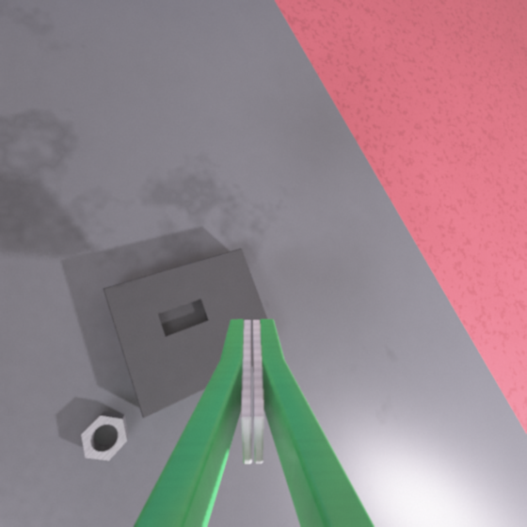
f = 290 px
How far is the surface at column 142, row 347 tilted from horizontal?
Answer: 0°.
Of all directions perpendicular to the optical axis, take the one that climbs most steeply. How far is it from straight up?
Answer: 66°.
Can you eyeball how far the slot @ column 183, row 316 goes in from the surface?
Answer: 5 millimetres.
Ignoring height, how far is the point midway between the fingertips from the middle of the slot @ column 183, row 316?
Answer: 24 millimetres.
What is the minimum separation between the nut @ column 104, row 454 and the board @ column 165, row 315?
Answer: 8 millimetres.
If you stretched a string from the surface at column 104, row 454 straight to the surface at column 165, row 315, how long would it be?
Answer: 61 millimetres.
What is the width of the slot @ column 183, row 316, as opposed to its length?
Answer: 12 millimetres.
